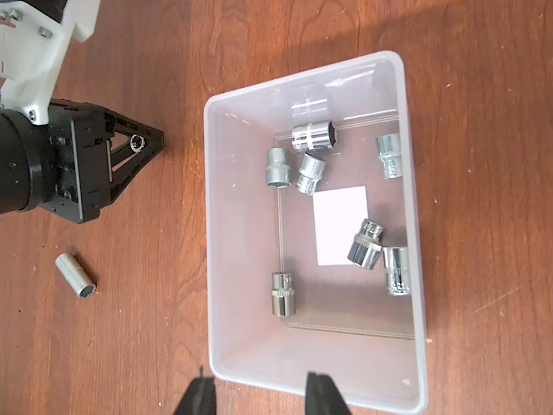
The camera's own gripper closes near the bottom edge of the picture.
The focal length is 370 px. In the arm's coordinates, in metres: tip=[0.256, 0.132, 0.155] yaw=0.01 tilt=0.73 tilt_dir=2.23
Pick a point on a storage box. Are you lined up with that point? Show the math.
Storage box: pixel (215, 235)
Going straight down, the gripper lands at: (382, 301)
Error right in the picture: about -0.078 m
Error up in the picture: about 0.037 m
Picture right, in the arm's axes = (cos(yaw), sin(yaw)) = (cos(0.01), sin(0.01)) = (1.000, 0.010)
Picture up, in the arm's axes = (-sin(yaw), cos(yaw)) = (-0.010, 1.000)
Move = error right * picture right + error up * picture up = -0.078 * (1.000, 0.010) + 0.037 * (-0.010, 1.000) = (-0.078, 0.036) m
Target = tip + move = (0.256, 0.132) + (-0.078, 0.036) = (0.178, 0.168) m
Distance to move = sqrt((-0.078)^2 + 0.036^2) = 0.086 m
Lined up (within 0.02 m)? 0.086 >= 0.02, so no
